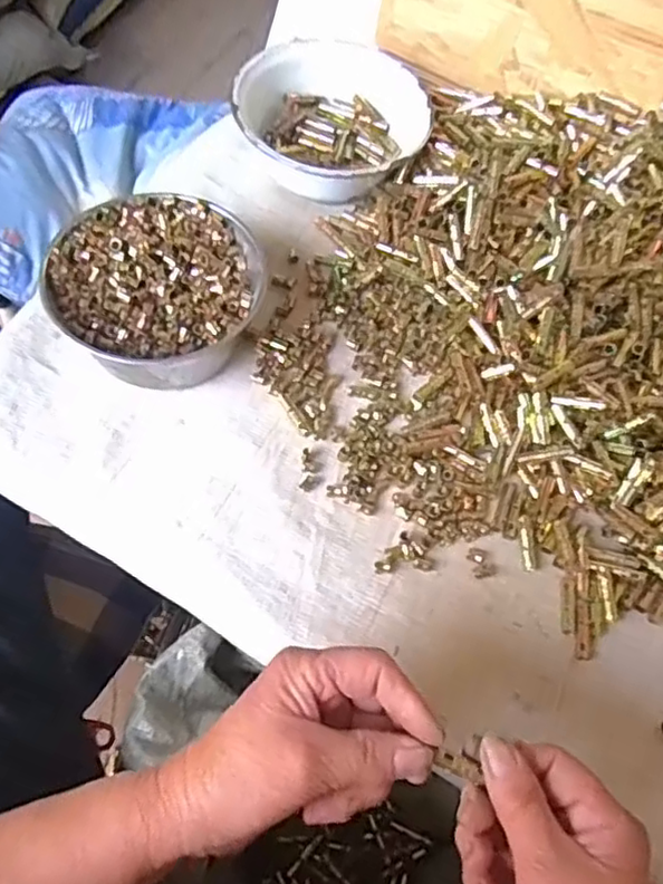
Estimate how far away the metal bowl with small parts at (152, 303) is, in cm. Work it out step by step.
Opposite edges: (39, 288), (265, 288)
Physical size ≈ 17.6 cm
Size in pixels = 265 - 39 = 226 px
Focal length ≈ 690 px
Distance = focal length · physical size / size in pixels = 690 · 17.6 / 226 = 53.7 cm
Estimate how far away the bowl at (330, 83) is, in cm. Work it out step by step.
Opposite edges: (231, 111), (431, 111)
Physical size ≈ 18.7 cm
Size in pixels = 431 - 231 = 200 px
Distance = focal length · physical size / size in pixels = 690 · 18.7 / 200 = 64.5 cm
